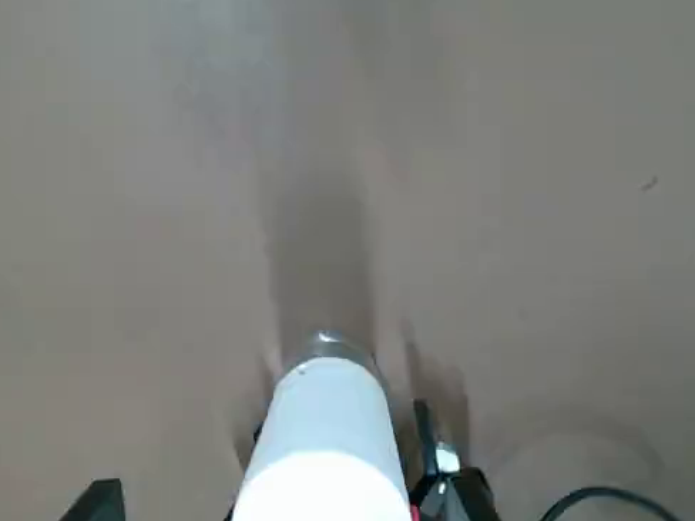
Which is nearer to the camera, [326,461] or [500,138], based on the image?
[326,461]

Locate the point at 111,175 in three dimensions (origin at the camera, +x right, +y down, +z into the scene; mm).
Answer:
(-145, -52, 333)

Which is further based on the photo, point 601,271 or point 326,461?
point 601,271

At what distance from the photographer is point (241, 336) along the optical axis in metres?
0.345

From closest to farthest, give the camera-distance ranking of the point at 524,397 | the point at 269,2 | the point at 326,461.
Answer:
the point at 326,461, the point at 269,2, the point at 524,397

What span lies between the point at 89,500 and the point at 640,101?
0.349 m

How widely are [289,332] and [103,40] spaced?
20.8 cm

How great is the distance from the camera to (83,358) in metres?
0.344

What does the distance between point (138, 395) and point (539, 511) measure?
274 millimetres

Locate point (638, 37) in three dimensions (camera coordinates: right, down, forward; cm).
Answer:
(16.8, -12.9, 33.3)

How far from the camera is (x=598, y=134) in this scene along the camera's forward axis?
33.8 cm

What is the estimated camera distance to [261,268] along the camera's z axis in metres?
0.341

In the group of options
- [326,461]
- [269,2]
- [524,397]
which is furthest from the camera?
[524,397]

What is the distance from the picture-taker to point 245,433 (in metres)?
0.352

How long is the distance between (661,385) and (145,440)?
33.4 cm

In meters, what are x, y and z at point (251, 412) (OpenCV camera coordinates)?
(-0.062, 0.098, 0.350)

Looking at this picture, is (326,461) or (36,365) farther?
(36,365)

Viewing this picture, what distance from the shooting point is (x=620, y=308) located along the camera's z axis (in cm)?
34.8

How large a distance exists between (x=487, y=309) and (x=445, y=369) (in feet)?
0.151

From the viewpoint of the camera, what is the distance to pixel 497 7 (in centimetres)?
32.9

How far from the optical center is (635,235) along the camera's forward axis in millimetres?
344

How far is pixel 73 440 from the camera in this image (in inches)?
13.77

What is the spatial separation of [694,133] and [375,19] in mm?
201
